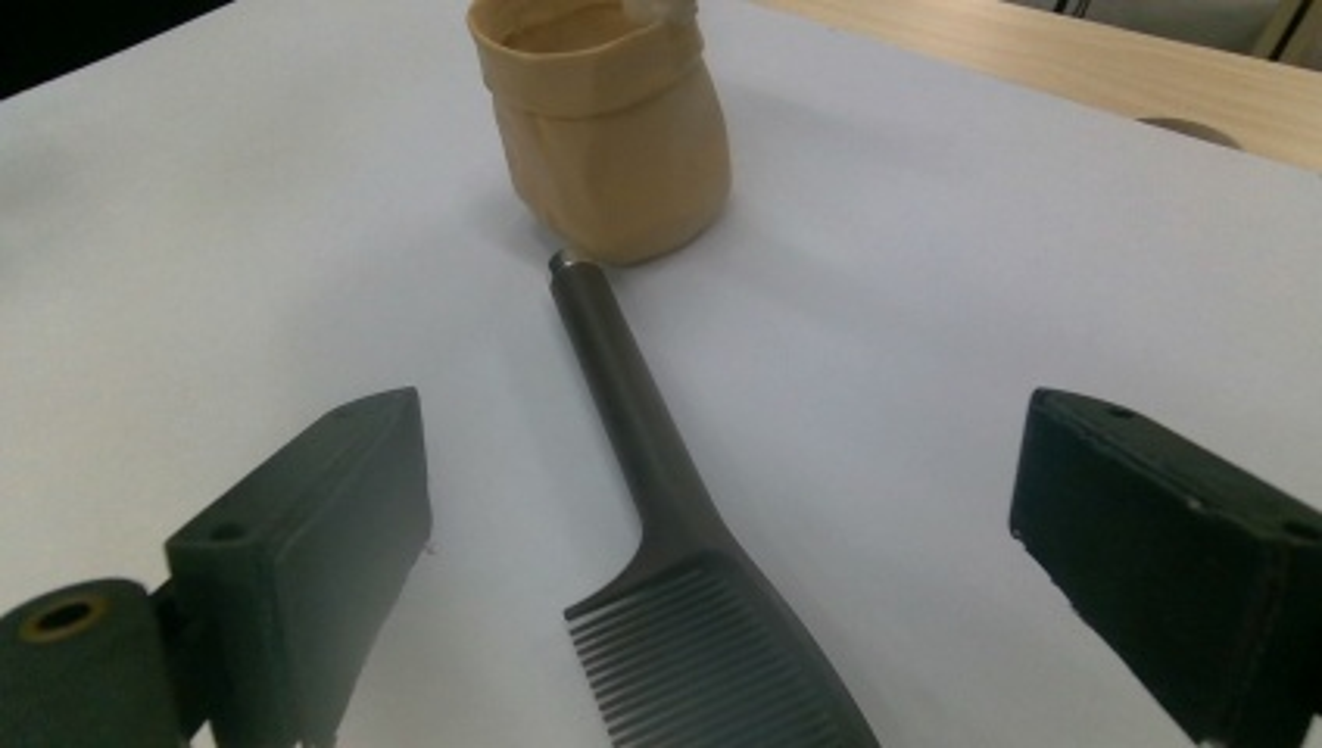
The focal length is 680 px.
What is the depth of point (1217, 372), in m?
0.181
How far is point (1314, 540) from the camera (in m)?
0.060
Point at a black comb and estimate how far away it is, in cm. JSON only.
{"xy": [703, 662], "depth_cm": 15.4}
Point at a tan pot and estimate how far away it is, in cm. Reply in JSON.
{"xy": [600, 82], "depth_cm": 19.2}
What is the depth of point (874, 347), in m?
0.205
